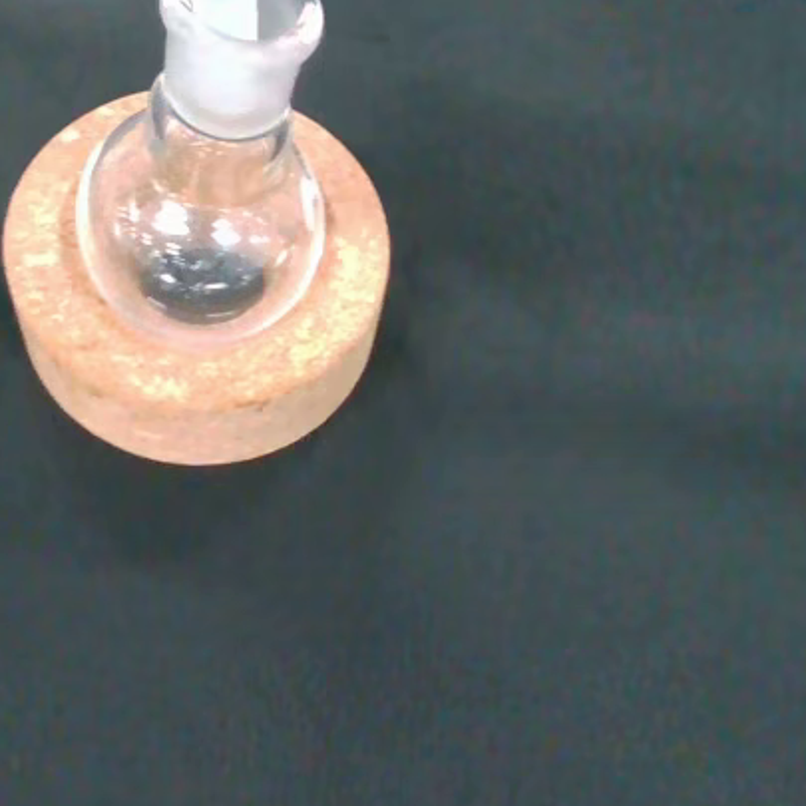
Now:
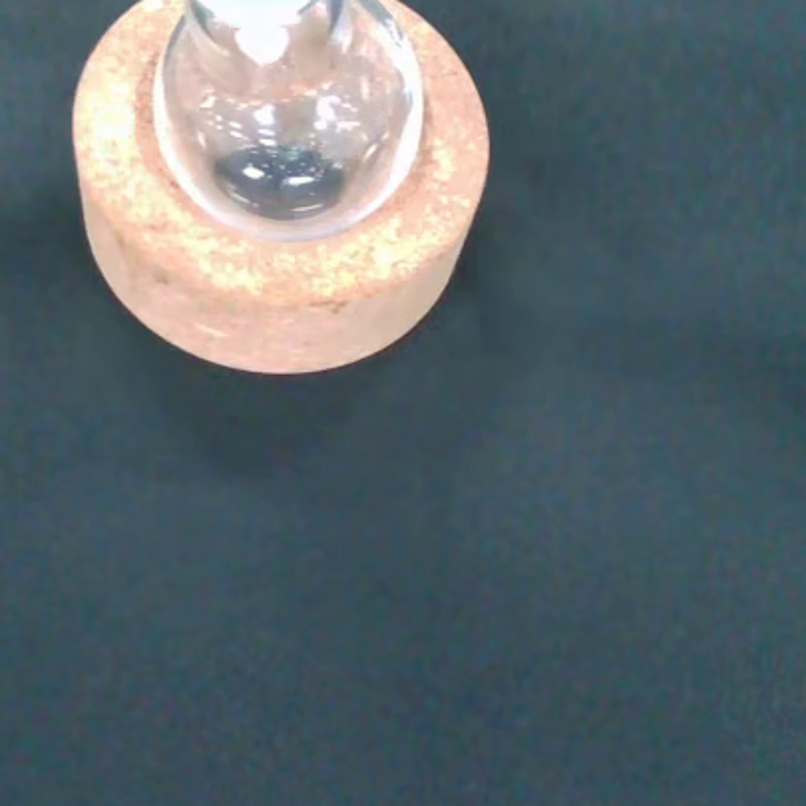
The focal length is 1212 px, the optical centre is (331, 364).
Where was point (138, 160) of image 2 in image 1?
[66, 285]
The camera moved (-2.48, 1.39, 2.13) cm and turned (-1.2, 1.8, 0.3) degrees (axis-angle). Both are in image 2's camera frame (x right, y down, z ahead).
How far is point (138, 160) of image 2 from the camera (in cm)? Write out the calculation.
Match in image 1: (66, 285)
Lens distortion: small
Without the rotation = (66, 285) rotated by (1.2, -1.8, -0.3) degrees = (25, 260)
Parallax in x = 25 − 138 = -113 px
Pixels from centre = 25 − 331 = -306 px
Depth = (focal length × move right − pixels from centre × move ahead) ÷ parallax = (1212 × (-2.48) − (-306) × 2.13) ÷ (-113) = (-3005.76 − (-651.78)) ÷ (-113) = -2353.98 ÷ (-113) = 20.8 cm
